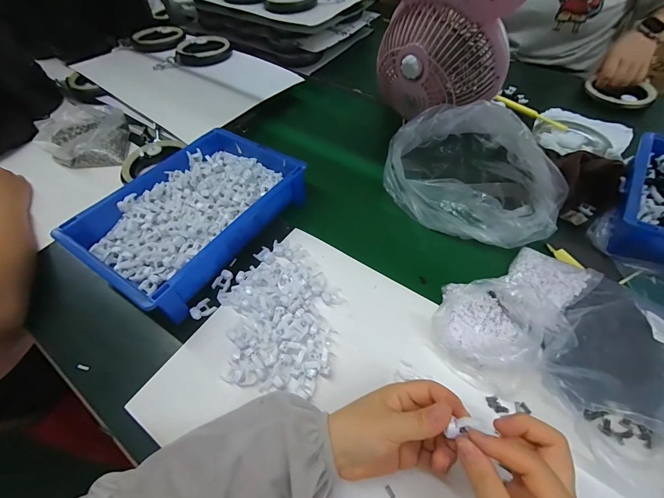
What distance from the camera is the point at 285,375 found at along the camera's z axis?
36.1 cm

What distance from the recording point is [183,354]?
0.39 metres

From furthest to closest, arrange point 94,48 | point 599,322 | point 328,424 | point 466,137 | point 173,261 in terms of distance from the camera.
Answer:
1. point 94,48
2. point 466,137
3. point 173,261
4. point 599,322
5. point 328,424

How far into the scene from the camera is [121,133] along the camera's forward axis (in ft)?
2.00

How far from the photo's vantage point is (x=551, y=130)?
59.7 centimetres

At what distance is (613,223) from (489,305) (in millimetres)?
240

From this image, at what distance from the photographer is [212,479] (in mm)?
254

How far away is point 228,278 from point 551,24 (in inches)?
36.09

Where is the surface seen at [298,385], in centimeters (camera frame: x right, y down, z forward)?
(-3.8, 15.4, 35.7)

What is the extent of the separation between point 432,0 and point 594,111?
0.53 m

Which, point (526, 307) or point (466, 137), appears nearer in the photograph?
point (526, 307)

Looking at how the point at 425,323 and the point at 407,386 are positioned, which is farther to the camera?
the point at 425,323

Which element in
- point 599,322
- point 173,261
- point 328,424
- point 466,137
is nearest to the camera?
point 328,424

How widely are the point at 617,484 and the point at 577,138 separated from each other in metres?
0.54

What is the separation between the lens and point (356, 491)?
30.2 cm

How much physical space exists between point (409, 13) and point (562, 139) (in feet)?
1.16

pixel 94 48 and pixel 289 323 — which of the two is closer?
pixel 289 323

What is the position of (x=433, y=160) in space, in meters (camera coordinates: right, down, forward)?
(0.180, -0.157, 0.560)

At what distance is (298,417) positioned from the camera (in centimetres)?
27.9

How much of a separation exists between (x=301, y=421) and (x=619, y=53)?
91.2 cm

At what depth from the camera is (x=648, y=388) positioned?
1.044 feet

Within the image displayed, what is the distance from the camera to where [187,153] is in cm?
51.7

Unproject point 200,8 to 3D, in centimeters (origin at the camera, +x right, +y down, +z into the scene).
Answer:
(-36.3, -66.4, 87.0)
